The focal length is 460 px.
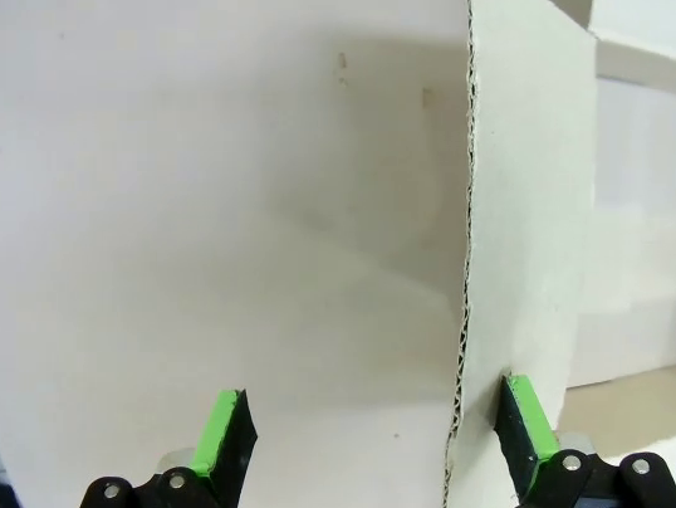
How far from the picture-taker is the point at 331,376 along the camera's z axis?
319 mm

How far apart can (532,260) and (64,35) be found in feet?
1.009

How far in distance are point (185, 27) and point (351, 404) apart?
0.936 feet

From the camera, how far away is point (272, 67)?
26.4cm

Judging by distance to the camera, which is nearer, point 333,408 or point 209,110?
point 209,110

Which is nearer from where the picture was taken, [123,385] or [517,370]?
[517,370]

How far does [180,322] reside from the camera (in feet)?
0.987

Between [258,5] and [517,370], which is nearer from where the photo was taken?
[517,370]

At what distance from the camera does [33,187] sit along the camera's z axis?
26.9 centimetres

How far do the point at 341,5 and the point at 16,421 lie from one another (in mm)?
421

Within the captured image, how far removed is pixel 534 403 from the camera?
0.381 feet

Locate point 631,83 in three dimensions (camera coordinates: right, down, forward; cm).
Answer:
(22.1, -12.9, 27.7)

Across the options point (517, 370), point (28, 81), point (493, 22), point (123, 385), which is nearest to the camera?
point (493, 22)

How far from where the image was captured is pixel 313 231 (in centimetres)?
29.2

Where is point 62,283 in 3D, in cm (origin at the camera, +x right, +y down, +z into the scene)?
(-19.9, 2.1, 28.7)

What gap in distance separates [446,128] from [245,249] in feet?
0.498

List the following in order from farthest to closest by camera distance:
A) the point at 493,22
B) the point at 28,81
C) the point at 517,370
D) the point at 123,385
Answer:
the point at 123,385, the point at 28,81, the point at 517,370, the point at 493,22

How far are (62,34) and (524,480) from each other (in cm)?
34.5

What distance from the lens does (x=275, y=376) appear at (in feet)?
1.038

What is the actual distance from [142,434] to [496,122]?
1.114ft

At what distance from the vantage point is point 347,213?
0.954 feet

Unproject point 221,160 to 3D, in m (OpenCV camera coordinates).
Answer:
(-0.073, -0.059, 0.276)

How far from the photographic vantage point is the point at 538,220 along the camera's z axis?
0.130 meters
